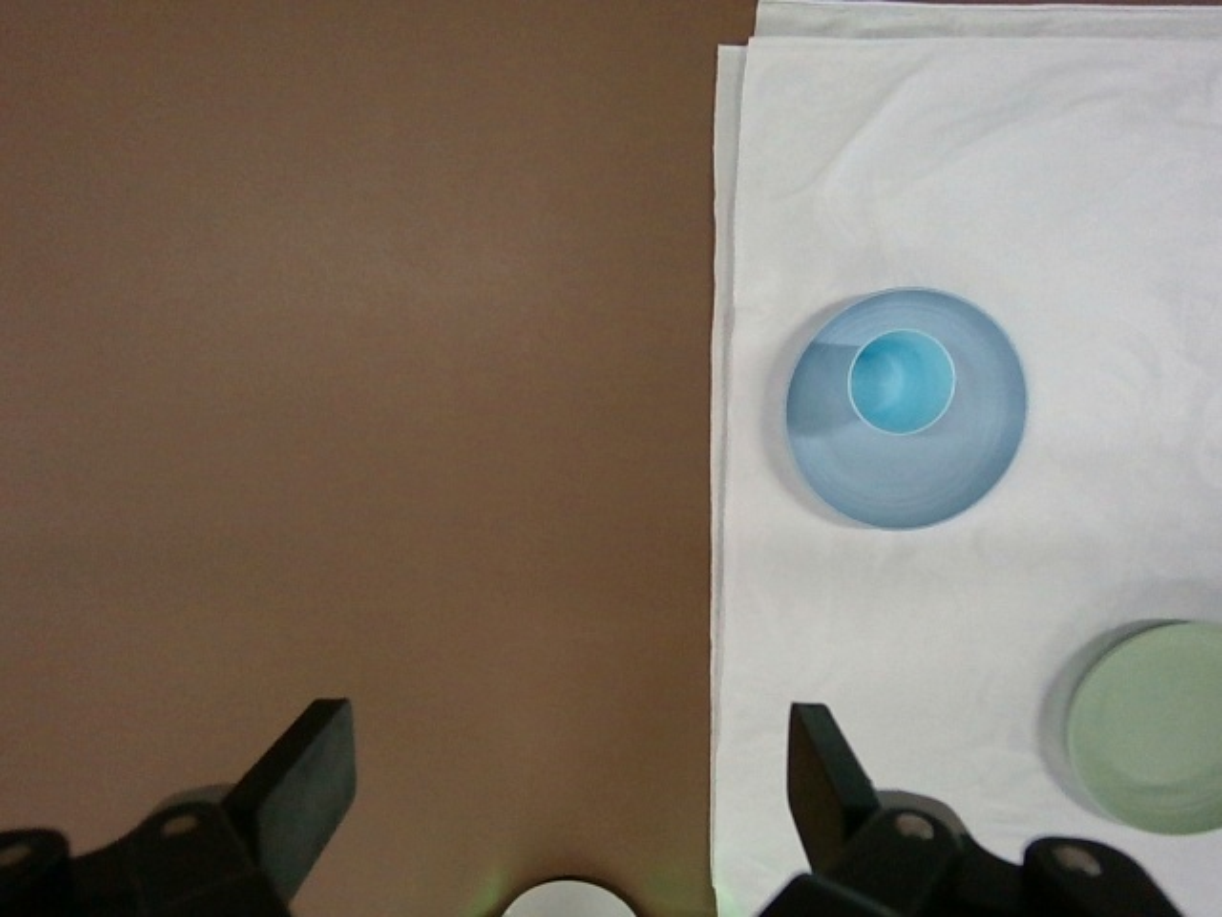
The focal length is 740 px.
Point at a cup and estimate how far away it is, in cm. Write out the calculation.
Position in the image: (902, 383)
Endpoints: (848, 383), (953, 383)
Size in pixels = 953 - 848 = 105 px
Physical size ≈ 8.1 cm
Distance from the camera = focal length * physical size / size in pixels = 740 * 8.1 / 105 = 57.1 cm
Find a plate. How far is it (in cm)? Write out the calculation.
Position in the image: (965, 449)
Endpoints: (819, 494), (992, 321)
Size in pixels = sqrt((992 - 819)^2 + (494 - 321)^2) = 245 px
Physical size ≈ 19.9 cm
Distance from the camera = focal length * physical size / size in pixels = 740 * 19.9 / 245 = 60.1 cm
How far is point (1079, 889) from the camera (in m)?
0.09
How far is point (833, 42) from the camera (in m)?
0.58
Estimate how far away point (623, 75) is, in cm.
58.9
